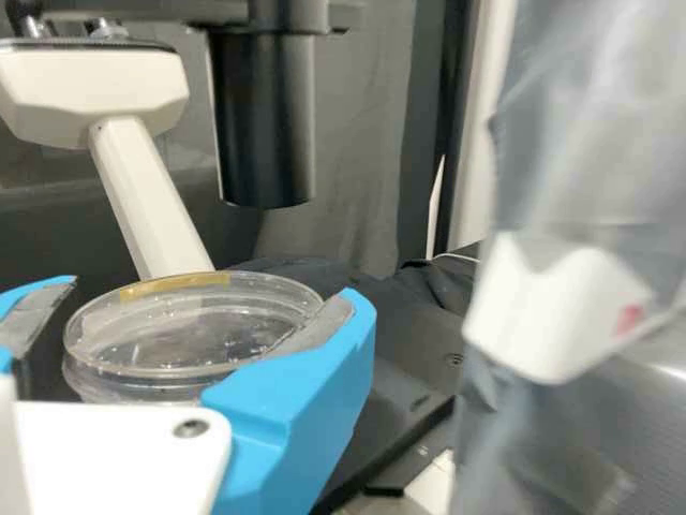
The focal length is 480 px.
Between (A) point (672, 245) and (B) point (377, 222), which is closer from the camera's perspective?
(A) point (672, 245)

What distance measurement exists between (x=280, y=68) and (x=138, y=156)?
7.77 inches

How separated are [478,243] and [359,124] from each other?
29.4 centimetres

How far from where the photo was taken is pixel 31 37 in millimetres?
321

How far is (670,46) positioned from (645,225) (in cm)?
2.8

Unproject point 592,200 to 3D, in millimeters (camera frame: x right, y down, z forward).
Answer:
(40, -9, 79)

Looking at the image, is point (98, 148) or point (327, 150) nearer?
point (98, 148)

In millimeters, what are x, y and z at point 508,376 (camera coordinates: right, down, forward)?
(40, 29, 118)

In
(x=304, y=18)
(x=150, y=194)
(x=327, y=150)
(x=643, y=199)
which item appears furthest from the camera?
(x=327, y=150)

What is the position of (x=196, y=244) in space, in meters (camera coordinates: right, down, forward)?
(-0.103, -0.009, 0.339)

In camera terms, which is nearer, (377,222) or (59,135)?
(59,135)

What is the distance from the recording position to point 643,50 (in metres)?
0.07

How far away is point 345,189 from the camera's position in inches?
34.07

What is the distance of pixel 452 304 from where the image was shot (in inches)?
23.87

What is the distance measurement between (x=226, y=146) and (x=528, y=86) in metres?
0.13

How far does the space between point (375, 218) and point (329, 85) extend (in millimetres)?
276

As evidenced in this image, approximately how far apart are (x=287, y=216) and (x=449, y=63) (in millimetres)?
386

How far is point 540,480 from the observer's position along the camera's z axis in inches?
4.44

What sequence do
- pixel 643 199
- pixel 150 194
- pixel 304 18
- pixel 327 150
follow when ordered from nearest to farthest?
pixel 643 199 < pixel 304 18 < pixel 150 194 < pixel 327 150

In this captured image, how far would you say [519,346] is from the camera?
0.09 meters

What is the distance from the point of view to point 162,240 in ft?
1.06

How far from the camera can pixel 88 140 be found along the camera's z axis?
0.34 m

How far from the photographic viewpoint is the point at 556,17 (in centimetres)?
8.8
